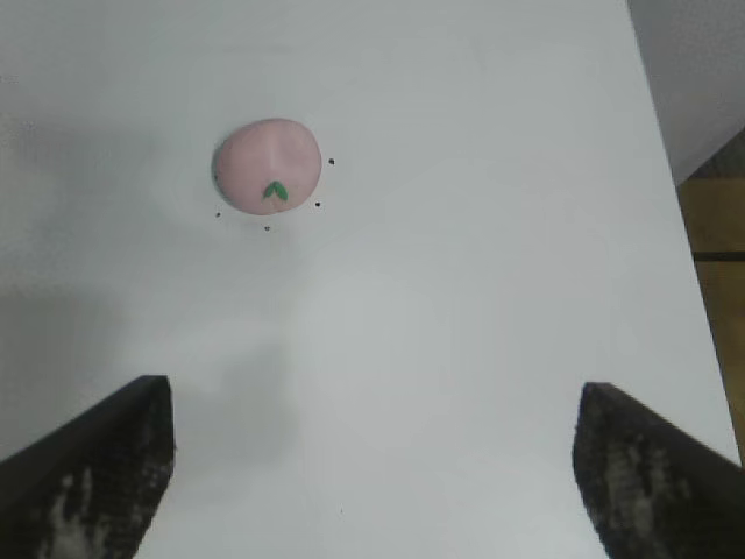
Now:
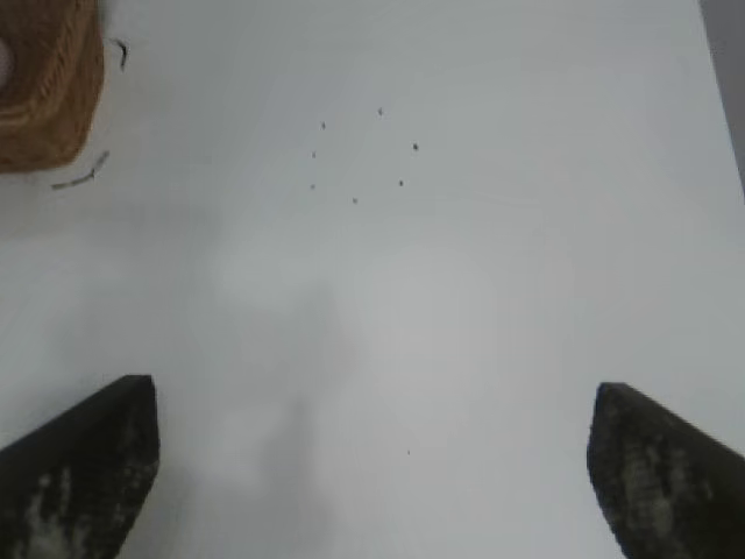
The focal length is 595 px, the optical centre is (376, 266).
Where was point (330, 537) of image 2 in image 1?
out of view
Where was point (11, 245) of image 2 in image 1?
out of view
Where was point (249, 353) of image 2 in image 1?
hidden
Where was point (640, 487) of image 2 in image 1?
on the gripper
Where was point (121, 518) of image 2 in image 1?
on the gripper
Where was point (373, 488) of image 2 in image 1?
out of view
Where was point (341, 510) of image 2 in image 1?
out of view
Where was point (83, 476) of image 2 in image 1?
on the gripper
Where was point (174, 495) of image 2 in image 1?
out of view
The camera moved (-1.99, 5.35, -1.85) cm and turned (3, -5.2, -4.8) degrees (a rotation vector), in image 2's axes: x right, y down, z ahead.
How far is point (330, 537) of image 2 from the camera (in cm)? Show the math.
Match in image 1: out of view, so can't triangulate
Estimated depth ≈ 30.1 cm
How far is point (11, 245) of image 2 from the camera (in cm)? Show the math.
Match in image 1: out of view, so can't triangulate
Estimated depth ≈ 35.4 cm
